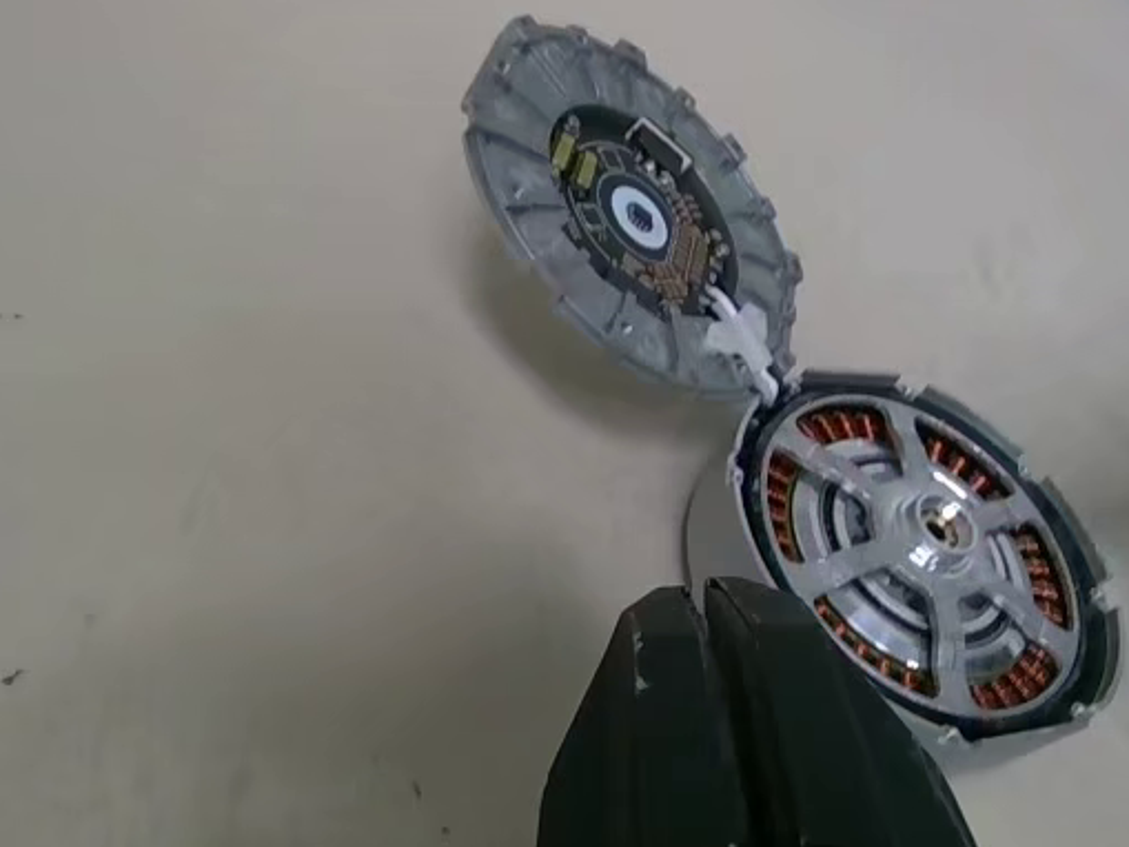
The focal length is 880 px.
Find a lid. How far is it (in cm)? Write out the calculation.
Position in the image: (637, 213)
Endpoints: (482, 68), (790, 362)
Span in pixels = √((790 − 482)² + (362 − 68)²) = 426 px
True span ≈ 8.8 cm
Depth = focal length × true span / span in pixels = 880 × 8.8 / 426 = 18.2 cm
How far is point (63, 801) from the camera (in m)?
0.124
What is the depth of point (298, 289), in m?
0.186
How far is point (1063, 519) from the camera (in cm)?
19.7
